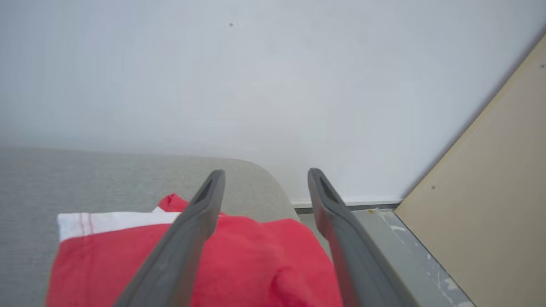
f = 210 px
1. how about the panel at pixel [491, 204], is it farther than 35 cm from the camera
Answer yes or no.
yes
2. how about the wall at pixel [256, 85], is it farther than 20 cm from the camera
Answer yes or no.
yes
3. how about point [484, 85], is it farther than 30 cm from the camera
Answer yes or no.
yes
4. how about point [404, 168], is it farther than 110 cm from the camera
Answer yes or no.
no
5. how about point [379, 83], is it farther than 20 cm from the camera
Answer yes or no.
yes
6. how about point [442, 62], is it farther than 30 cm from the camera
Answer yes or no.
yes
